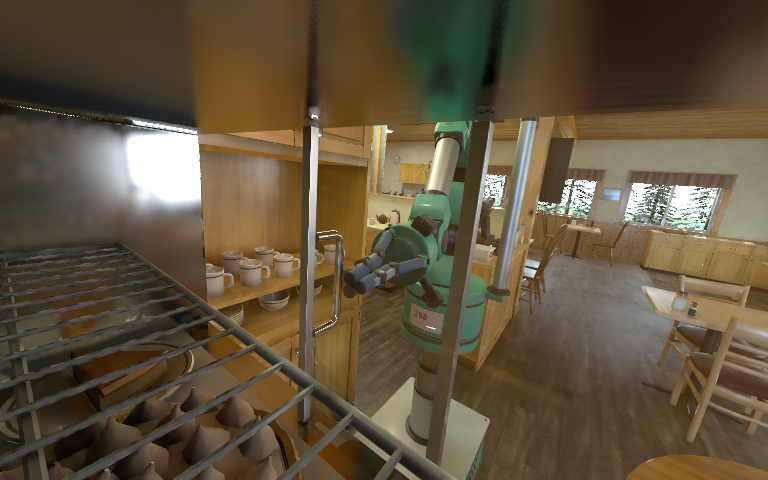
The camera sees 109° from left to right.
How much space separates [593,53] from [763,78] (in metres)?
0.066

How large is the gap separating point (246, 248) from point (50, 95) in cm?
118.5

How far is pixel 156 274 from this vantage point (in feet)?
0.992

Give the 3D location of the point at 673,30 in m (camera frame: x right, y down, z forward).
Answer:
(0.079, -0.057, 0.076)

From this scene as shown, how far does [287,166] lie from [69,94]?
4.157 feet

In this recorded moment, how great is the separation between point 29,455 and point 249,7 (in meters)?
0.193

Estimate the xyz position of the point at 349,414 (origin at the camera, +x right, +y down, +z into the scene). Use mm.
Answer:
(-18, 90, 142)

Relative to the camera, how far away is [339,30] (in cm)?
9.0

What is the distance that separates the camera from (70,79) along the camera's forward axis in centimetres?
17.9

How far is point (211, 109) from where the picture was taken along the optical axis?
237 mm

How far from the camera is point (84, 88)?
0.658 feet

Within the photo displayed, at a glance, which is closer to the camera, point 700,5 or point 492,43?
point 700,5

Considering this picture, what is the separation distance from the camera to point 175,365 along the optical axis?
1.262 feet

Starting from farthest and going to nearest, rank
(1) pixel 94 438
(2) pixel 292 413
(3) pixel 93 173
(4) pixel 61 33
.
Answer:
(3) pixel 93 173 → (2) pixel 292 413 → (1) pixel 94 438 → (4) pixel 61 33

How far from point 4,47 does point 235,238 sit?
1.272 m

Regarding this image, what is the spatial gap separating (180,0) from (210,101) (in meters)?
0.148

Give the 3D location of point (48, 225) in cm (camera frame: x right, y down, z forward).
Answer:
(-41.6, -1.8, 34.4)

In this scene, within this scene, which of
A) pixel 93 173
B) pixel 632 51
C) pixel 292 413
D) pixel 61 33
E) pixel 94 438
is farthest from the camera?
pixel 93 173

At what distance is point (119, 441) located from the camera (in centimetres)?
21.1

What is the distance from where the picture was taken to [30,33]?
0.372 feet

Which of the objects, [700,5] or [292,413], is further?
[292,413]

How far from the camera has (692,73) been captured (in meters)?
0.099

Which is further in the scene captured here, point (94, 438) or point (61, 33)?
point (94, 438)
